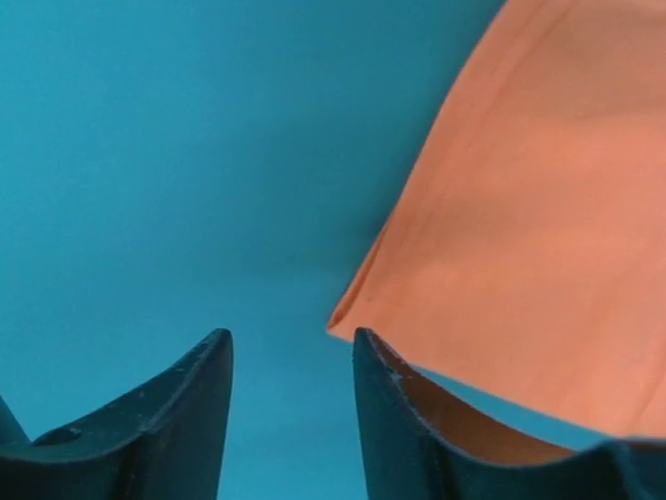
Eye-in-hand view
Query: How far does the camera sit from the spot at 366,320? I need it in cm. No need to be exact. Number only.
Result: 19
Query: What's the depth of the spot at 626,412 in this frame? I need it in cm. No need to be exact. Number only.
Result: 23
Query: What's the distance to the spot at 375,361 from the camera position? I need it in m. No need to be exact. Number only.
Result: 0.12
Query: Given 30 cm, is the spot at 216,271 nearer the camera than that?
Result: yes
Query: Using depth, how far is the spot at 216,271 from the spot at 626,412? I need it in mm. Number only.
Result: 188
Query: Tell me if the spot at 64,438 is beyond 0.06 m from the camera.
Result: yes
